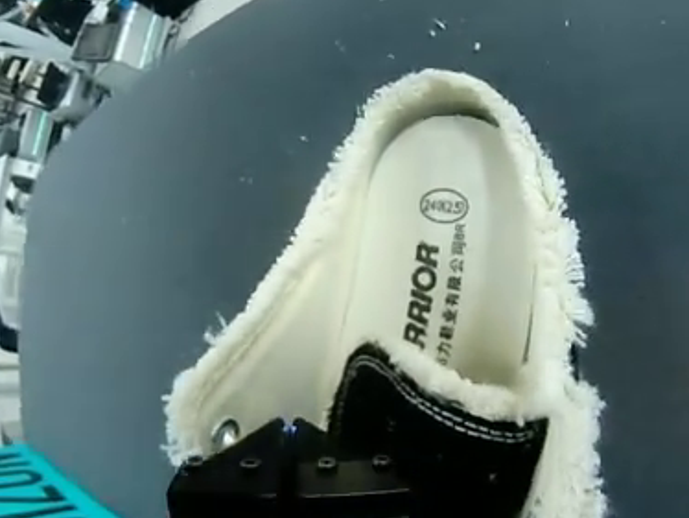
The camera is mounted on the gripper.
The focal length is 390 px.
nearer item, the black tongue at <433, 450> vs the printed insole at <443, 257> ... black tongue
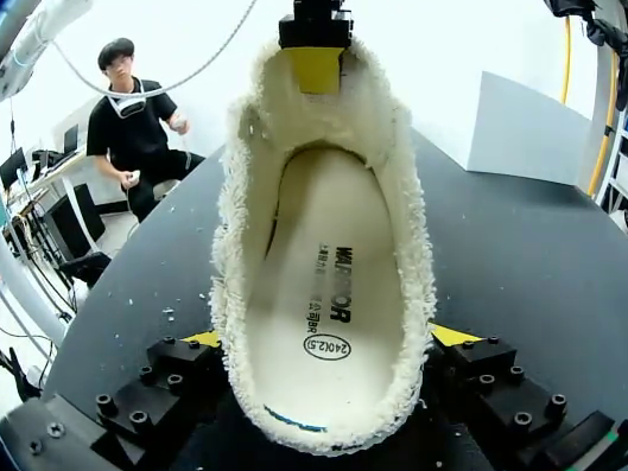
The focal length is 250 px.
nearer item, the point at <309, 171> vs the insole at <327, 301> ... insole at <327, 301>
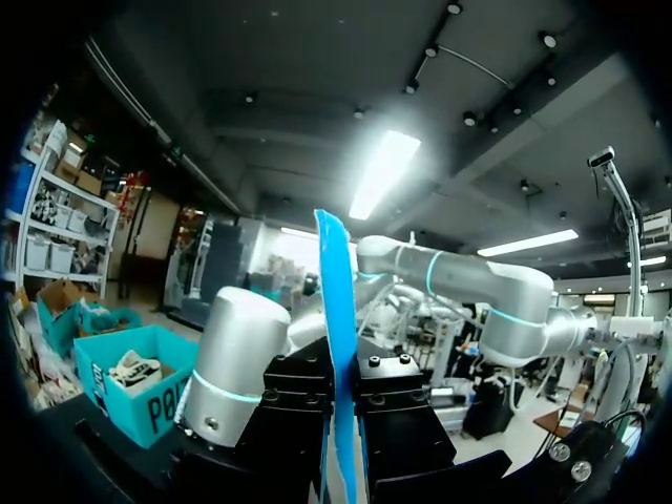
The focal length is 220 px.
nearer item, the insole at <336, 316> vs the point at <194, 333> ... insole at <336, 316>
